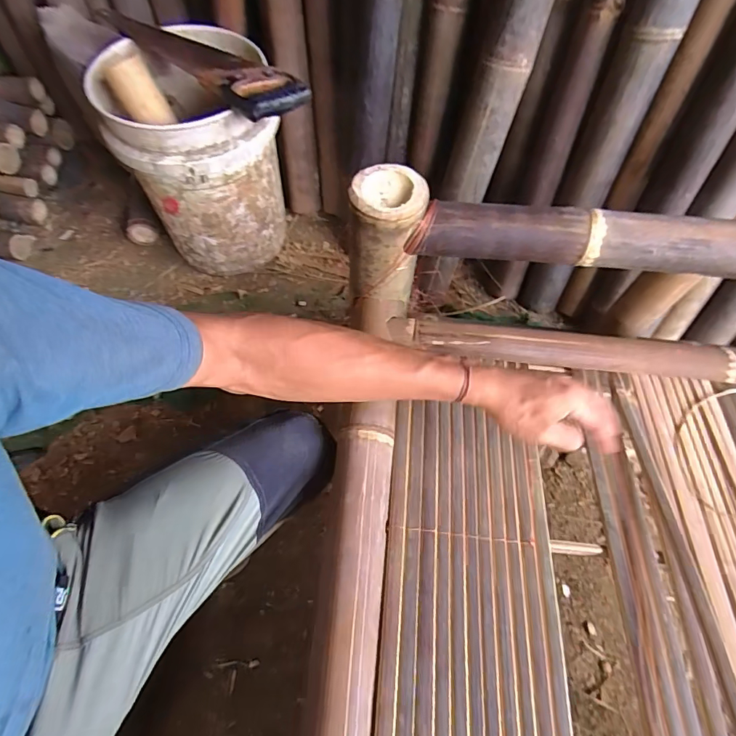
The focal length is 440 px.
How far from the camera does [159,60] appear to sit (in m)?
0.80

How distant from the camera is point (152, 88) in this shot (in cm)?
70.4

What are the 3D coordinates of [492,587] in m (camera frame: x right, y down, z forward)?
(0.121, 0.214, 0.425)

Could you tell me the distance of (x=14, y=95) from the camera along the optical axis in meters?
0.97

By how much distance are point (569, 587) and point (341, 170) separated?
0.95m

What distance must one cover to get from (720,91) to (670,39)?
0.11 meters

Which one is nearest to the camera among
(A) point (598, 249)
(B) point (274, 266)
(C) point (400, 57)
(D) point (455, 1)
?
(A) point (598, 249)

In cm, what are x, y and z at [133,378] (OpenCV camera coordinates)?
(-15.6, 0.7, 28.9)

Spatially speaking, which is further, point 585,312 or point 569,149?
point 585,312

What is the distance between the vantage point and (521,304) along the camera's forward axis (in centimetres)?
96.4

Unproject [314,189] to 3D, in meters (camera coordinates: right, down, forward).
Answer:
(-0.128, -0.425, 1.040)

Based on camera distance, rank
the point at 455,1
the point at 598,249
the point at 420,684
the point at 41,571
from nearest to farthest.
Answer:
the point at 41,571 → the point at 420,684 → the point at 598,249 → the point at 455,1

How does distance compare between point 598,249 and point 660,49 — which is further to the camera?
point 660,49

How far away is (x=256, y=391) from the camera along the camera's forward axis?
0.39 m

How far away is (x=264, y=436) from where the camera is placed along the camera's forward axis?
50.4cm

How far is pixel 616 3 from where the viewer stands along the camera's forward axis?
61.5 cm

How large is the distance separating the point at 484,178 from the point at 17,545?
79.1cm

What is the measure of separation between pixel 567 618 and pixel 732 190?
2.417 feet

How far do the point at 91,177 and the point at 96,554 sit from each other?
1053mm

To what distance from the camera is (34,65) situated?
3.350 ft

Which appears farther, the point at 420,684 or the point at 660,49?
the point at 660,49

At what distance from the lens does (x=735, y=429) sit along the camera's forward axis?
0.52m

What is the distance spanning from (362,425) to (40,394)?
0.31m
